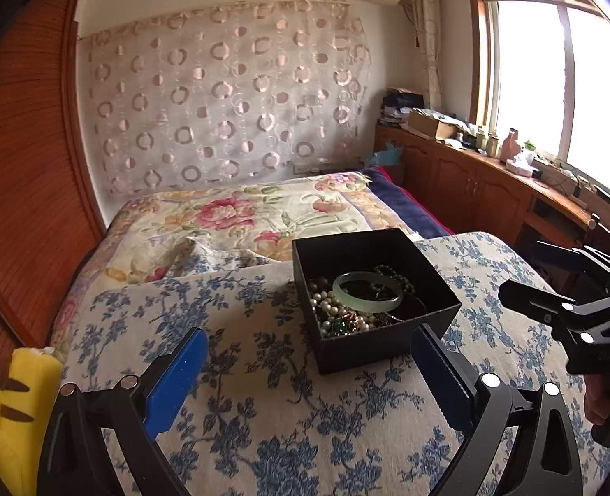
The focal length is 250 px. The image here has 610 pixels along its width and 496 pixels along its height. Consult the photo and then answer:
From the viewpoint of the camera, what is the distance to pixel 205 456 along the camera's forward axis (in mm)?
132

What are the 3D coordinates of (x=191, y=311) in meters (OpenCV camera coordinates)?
(-0.126, 0.070, 0.255)

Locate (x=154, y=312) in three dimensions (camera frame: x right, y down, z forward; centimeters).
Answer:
(-17.6, 7.3, 25.2)

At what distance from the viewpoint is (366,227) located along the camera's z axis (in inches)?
37.61

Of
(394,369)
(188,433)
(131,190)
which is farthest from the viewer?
(131,190)

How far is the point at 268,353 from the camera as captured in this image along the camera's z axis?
0.710ft

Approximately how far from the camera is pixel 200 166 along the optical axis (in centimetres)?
181.5

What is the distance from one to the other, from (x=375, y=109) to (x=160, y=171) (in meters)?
1.879

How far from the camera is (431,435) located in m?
0.141

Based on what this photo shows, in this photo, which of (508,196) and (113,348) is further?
(508,196)

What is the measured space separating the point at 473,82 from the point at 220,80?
188.7cm

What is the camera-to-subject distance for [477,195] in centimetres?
120.2

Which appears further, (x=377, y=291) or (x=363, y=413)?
(x=377, y=291)

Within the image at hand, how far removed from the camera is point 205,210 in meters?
1.105

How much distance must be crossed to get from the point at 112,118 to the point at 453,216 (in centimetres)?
257.1

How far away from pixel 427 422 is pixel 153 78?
7.151 ft

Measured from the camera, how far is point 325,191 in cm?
124.1
